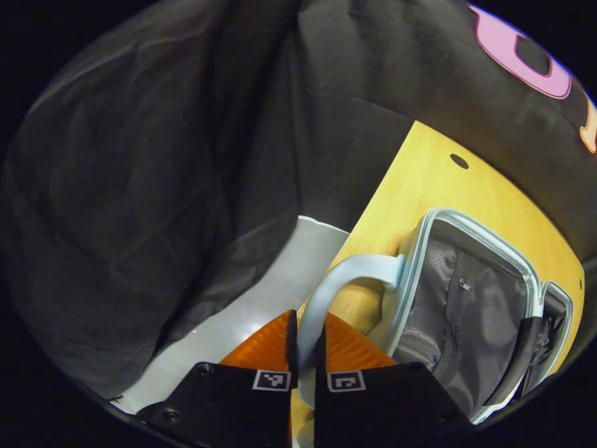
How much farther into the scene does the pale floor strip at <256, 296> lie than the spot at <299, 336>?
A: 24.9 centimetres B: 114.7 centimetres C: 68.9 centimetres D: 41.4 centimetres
C: 68.9 centimetres

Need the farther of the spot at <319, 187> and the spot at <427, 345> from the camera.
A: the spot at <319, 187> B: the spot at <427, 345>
A: the spot at <319, 187>

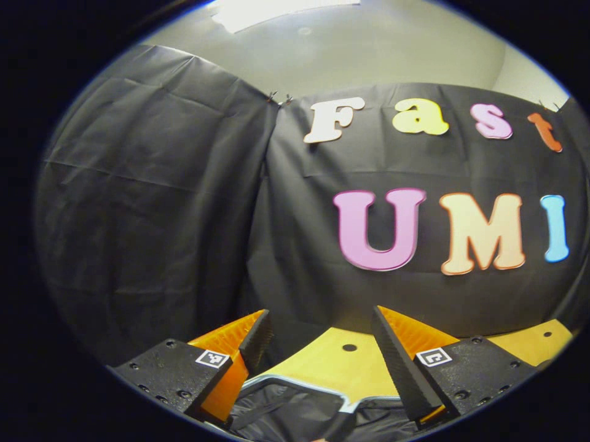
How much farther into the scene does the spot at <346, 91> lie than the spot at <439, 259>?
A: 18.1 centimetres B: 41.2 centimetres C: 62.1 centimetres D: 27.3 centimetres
D: 27.3 centimetres

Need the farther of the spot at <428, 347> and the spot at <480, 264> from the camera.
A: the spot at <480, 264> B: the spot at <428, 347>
A: the spot at <480, 264>

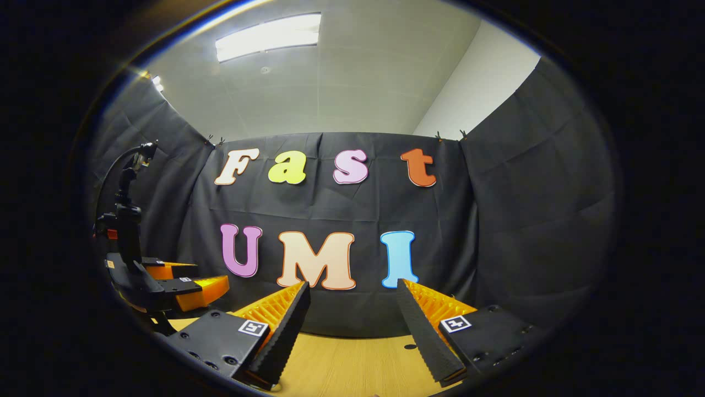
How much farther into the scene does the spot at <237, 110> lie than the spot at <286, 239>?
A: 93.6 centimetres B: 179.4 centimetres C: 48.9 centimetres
A: 93.6 centimetres

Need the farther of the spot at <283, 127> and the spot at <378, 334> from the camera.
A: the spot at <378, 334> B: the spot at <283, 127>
B: the spot at <283, 127>

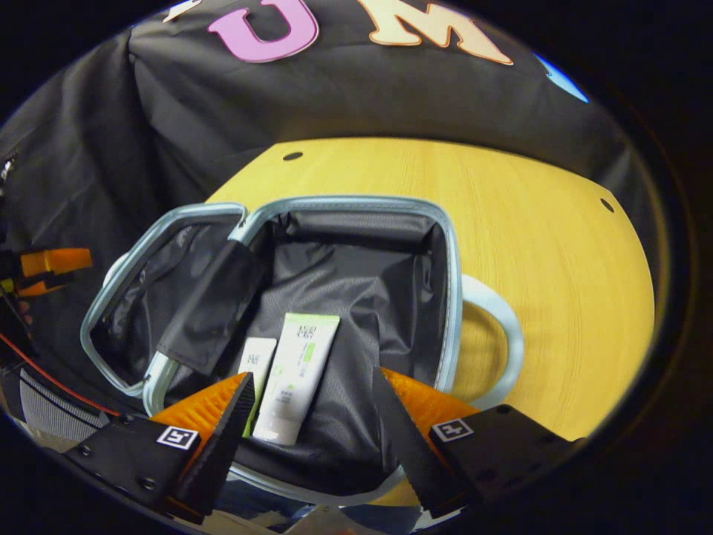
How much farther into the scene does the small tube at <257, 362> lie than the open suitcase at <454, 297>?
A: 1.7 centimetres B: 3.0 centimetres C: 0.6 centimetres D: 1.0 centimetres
B: 3.0 centimetres

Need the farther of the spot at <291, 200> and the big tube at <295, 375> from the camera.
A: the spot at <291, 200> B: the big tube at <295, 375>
A: the spot at <291, 200>

